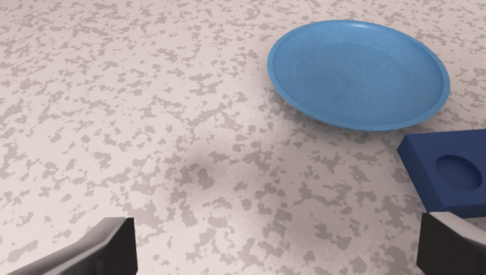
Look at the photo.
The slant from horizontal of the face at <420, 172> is 90 deg.
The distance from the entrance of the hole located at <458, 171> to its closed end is 0.5 cm.
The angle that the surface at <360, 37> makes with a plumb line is 63 deg.
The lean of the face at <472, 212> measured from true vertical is 0 deg.
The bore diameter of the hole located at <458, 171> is 2.7 cm.
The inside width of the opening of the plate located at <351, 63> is 14.3 cm.
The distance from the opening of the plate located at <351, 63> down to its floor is 1.3 cm.
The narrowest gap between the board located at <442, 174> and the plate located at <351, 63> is 0.8 cm.
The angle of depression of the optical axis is 50 deg.
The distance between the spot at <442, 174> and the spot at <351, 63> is 13.5 cm.
